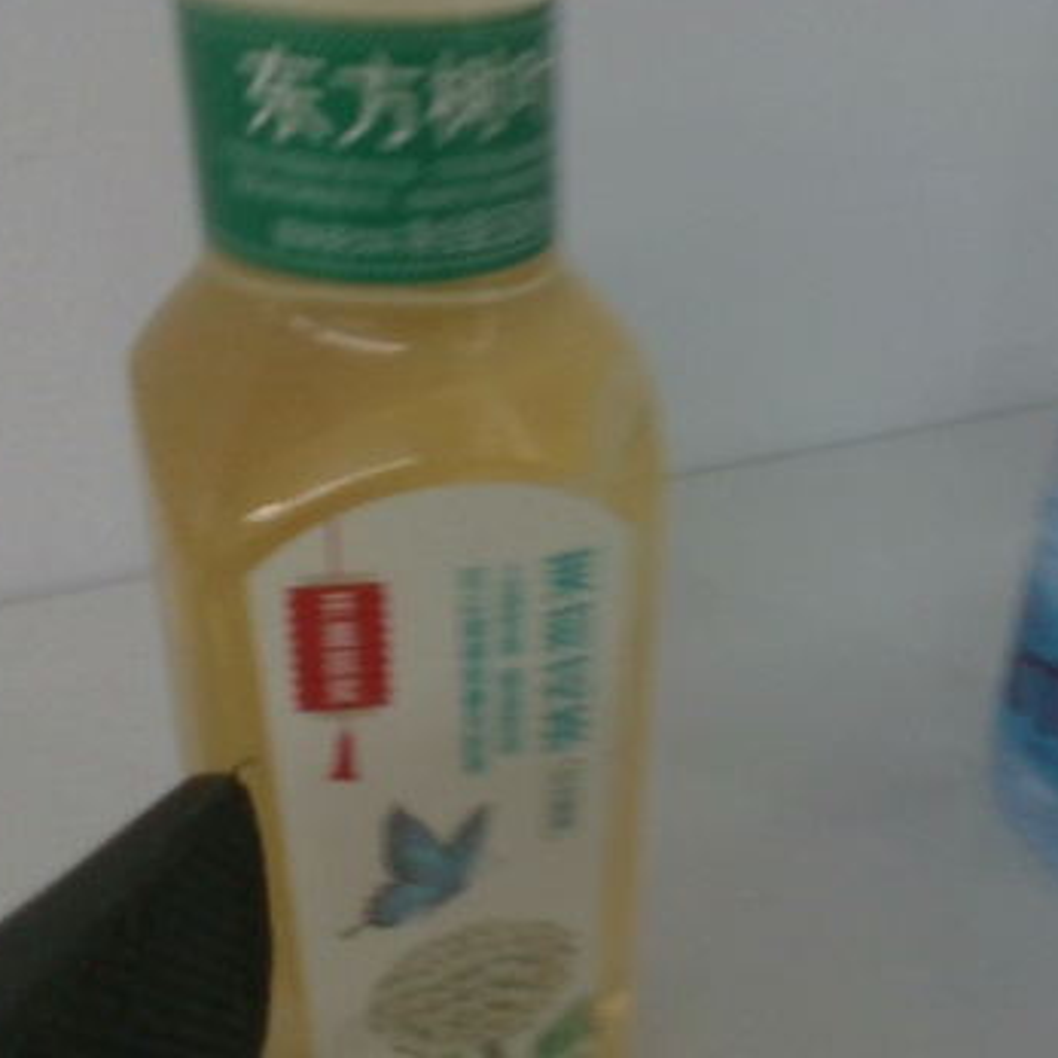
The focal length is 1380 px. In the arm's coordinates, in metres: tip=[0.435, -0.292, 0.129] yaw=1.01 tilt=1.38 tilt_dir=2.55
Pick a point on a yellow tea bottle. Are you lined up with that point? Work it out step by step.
Yellow tea bottle: at (394, 599)
Going straight down, the gripper lands: below the image
Offset right in the image ≈ -0.031 m
Offset up in the image ≈ 0.046 m
Image right, in the arm's axes = (cos(yaw), sin(yaw)) = (cos(1.01), sin(1.01)) = (0.532, 0.847)
Image up, in the arm's axes = (-sin(yaw), cos(yaw)) = (-0.847, 0.532)
Move = offset right * image right + offset up * image up = -0.031 * (0.532, 0.847) + 0.046 * (-0.847, 0.532) = (-0.055, -0.002) m
Goal = tip + move = (0.435, -0.292) + (-0.055, -0.002) = (0.380, -0.294) m
Length of the move = sqrt((-0.055)^2 + (-0.002)^2) = 0.055 m
Lined up (within 0.02 m)? 0.055 >= 0.02, so no
